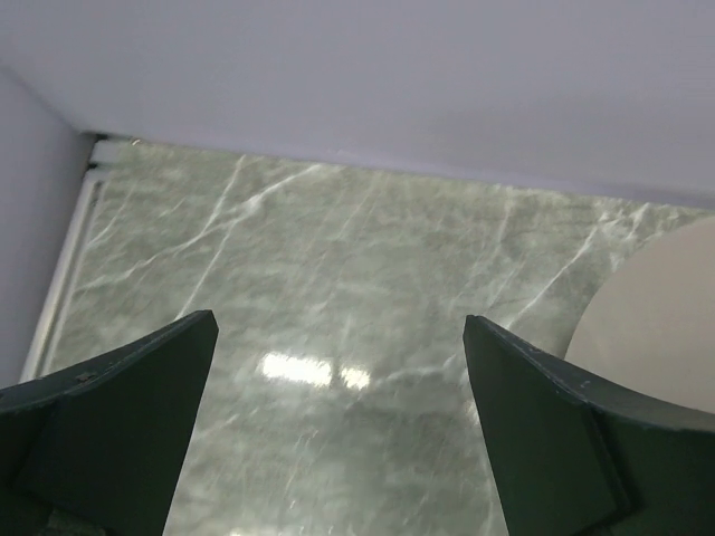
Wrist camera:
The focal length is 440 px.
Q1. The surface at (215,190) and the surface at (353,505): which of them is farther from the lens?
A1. surface at (215,190)

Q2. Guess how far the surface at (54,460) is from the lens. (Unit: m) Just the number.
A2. 0.071

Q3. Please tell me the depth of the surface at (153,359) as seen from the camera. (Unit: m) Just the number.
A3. 0.104

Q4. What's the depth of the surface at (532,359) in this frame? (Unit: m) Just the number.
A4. 0.101

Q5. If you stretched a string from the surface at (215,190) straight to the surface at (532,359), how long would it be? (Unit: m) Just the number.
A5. 0.325

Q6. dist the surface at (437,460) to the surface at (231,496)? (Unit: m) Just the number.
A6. 0.150

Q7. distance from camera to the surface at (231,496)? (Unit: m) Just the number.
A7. 0.312

